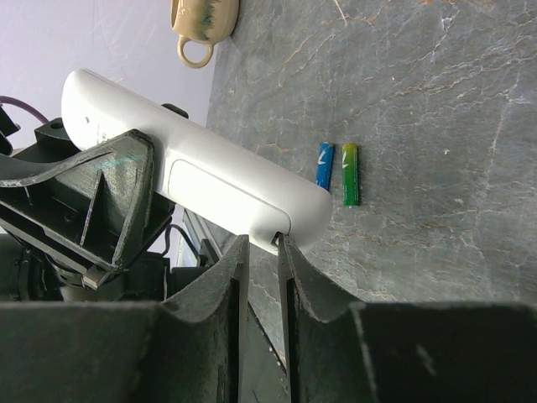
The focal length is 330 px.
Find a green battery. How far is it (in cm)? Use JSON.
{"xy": [351, 172], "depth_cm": 21.8}
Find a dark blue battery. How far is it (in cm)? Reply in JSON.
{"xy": [325, 159], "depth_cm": 24.6}
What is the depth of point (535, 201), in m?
0.127
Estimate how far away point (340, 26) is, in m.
0.253
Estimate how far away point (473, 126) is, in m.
0.152
